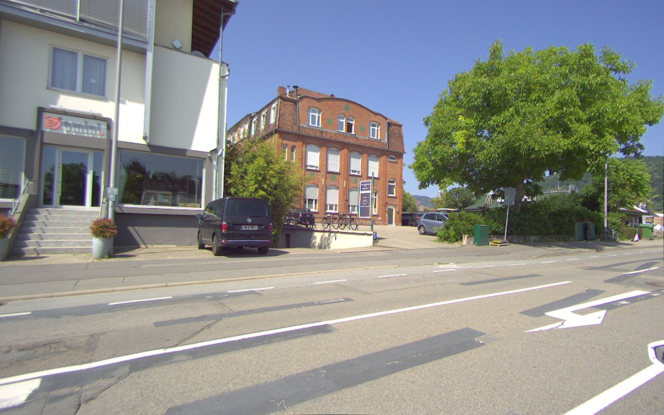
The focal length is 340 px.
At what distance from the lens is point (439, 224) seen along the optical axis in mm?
22938

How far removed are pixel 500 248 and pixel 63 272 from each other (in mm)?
17706

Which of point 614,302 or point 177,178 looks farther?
point 177,178

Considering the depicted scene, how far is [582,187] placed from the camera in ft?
97.8

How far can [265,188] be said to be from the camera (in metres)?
16.4

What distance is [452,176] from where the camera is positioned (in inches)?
872

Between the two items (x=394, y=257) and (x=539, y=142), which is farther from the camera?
(x=539, y=142)

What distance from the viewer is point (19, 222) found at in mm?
10806

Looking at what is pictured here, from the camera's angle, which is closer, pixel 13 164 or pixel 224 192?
pixel 13 164

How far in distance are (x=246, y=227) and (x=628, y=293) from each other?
33.4ft

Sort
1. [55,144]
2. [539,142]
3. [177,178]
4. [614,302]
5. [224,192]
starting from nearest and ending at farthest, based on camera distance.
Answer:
[614,302] → [55,144] → [539,142] → [224,192] → [177,178]

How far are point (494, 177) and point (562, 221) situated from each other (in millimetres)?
5543

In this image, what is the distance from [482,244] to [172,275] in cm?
1520

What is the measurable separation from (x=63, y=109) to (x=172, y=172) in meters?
8.88

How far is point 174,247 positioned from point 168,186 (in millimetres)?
7966

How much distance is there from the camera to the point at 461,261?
44.3ft

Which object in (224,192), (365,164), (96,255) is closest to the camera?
(96,255)

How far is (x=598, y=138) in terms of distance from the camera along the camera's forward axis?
1675 centimetres

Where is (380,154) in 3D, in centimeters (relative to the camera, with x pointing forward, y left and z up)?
(4106, -550, 641)

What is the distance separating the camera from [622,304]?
616 cm

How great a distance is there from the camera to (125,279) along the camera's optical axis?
26.9 feet

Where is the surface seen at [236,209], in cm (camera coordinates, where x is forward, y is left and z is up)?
(1134, 326, 1)

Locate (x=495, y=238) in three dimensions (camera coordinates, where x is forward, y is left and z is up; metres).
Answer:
(19.27, -9.10, -1.55)
